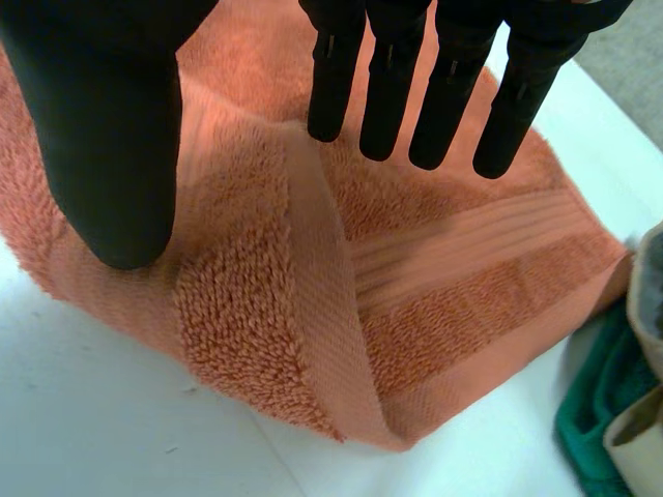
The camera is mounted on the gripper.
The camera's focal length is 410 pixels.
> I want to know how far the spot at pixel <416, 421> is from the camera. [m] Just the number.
0.139
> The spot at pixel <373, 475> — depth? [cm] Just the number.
12.8
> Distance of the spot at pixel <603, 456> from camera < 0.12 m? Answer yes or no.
No
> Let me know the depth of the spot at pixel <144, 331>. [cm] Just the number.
10.9
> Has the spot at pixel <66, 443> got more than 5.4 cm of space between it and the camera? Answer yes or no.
Yes
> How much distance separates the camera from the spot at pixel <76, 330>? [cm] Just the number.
11.1
